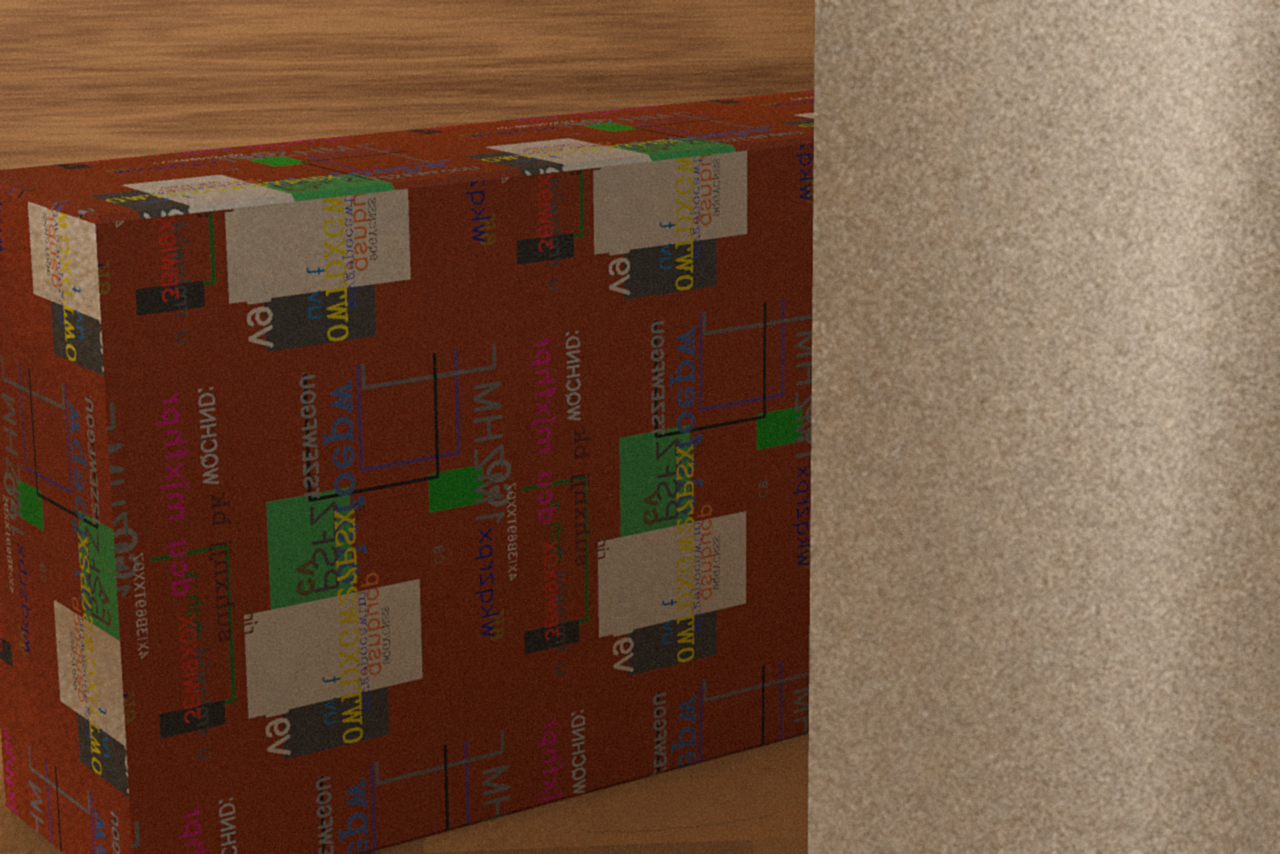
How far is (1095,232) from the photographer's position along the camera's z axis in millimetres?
159

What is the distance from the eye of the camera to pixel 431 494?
331mm

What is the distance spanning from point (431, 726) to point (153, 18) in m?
0.33

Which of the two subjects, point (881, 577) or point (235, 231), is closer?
point (881, 577)

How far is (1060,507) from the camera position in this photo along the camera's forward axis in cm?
16.5

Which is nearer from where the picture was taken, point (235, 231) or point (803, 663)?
point (235, 231)

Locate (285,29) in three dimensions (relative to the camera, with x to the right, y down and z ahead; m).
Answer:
(-0.084, -0.095, 0.629)

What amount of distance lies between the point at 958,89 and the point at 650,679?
201 mm

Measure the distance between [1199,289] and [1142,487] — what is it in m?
0.01

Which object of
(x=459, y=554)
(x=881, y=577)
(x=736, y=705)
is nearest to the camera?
(x=881, y=577)

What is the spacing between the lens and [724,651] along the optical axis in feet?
1.20

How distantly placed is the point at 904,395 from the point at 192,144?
0.48m

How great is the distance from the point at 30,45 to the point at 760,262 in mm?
321

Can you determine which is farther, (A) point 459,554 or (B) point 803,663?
(B) point 803,663

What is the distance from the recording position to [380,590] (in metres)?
0.33

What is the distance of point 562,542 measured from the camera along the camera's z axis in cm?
34.4

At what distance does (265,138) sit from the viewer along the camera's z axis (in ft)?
2.08

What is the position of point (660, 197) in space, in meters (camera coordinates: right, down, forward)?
(0.003, -0.030, 0.343)

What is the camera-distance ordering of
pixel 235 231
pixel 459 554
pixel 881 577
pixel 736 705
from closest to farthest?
pixel 881 577 < pixel 235 231 < pixel 459 554 < pixel 736 705

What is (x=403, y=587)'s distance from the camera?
13.06 inches

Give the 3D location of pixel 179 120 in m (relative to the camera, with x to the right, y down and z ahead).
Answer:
(-0.110, -0.073, 0.631)

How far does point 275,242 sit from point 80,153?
1.098ft

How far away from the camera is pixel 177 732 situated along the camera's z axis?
317 mm
